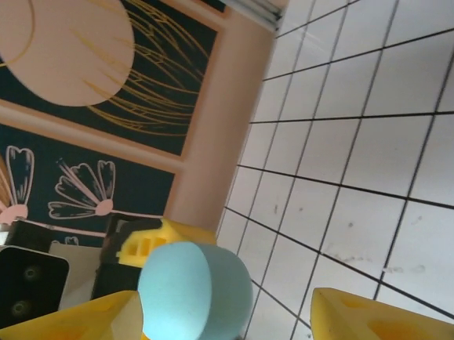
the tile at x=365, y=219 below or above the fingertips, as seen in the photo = above
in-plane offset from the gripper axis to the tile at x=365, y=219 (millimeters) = right: 182, down: 134
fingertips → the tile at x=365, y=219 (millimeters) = 349
